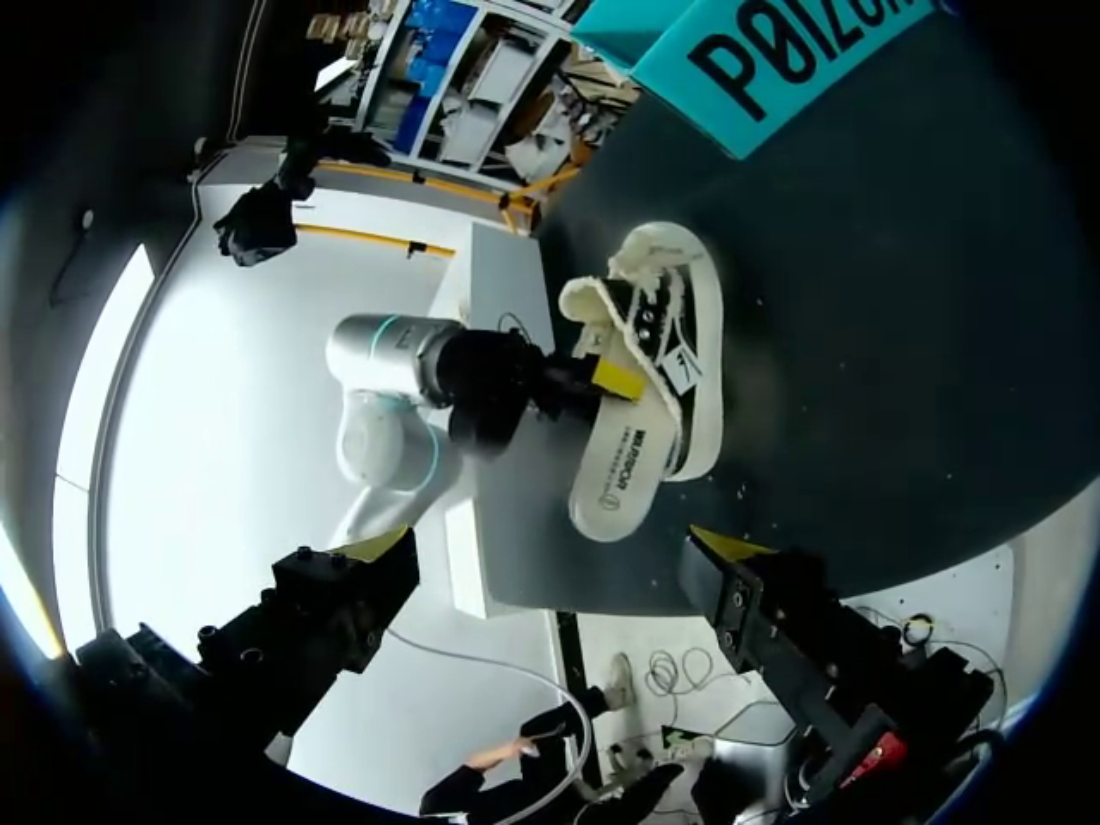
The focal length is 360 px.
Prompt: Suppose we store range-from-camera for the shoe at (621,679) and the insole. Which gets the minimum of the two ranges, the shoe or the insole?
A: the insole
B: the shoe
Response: A

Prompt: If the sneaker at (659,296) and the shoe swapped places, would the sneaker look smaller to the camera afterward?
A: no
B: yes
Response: B

